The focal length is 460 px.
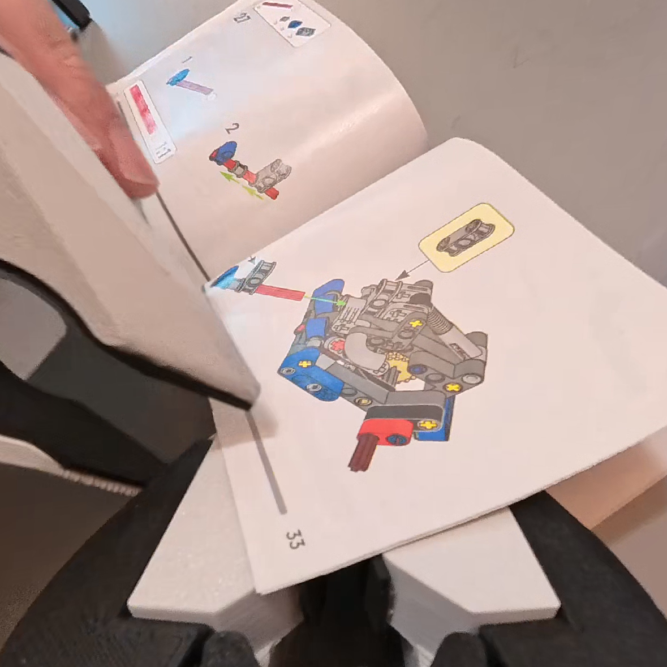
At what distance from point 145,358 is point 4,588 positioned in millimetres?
137

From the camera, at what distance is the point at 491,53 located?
196 millimetres

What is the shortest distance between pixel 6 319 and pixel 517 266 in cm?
19.8

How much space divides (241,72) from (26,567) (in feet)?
0.677

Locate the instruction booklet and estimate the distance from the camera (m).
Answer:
(477, 382), 0.099 m

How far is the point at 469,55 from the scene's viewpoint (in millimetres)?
198

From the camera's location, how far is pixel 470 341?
10.7 centimetres

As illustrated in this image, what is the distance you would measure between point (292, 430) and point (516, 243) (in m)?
0.078

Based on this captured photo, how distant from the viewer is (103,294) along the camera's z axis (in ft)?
0.249

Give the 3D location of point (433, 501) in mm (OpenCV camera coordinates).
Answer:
(18, 30, 76)

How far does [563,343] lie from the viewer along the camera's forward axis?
0.100 meters

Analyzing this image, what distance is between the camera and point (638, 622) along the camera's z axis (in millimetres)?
56

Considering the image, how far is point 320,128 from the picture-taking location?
179mm

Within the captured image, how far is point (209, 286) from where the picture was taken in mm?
155

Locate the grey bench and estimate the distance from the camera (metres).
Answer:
(624, 29), 0.185 metres

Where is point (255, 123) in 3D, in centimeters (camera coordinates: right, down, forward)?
(-2.8, -7.6, 18.5)
